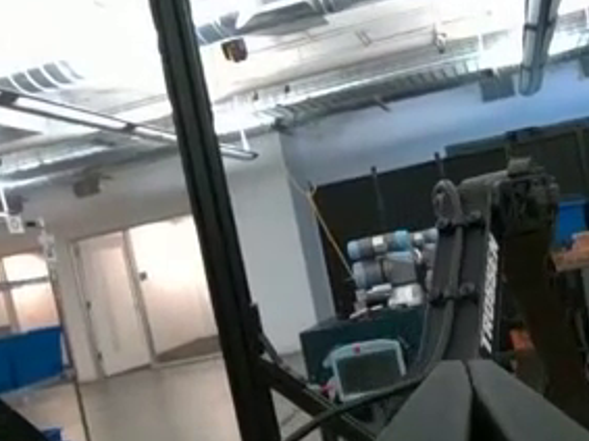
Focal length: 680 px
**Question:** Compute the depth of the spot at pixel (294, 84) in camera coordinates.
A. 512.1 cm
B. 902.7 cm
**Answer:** A

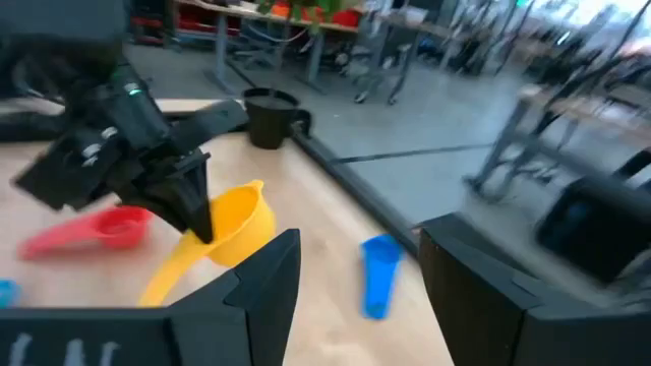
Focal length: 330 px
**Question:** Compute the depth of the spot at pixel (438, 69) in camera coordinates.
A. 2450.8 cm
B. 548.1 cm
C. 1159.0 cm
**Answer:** B

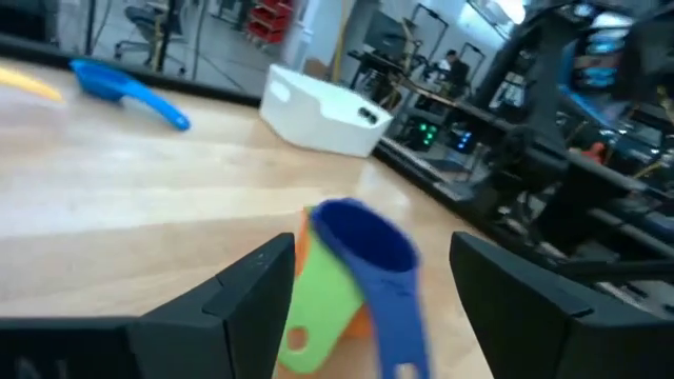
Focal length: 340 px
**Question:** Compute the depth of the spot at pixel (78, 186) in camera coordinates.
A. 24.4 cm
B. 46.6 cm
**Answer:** A

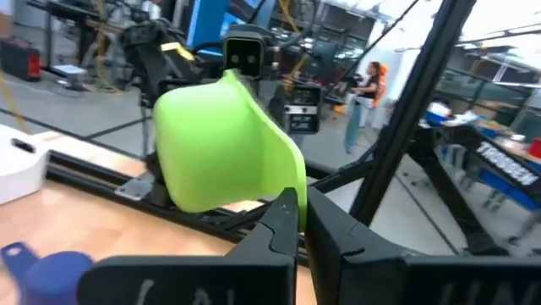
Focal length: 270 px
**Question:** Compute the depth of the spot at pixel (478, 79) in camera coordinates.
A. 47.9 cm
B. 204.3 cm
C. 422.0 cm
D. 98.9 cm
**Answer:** C

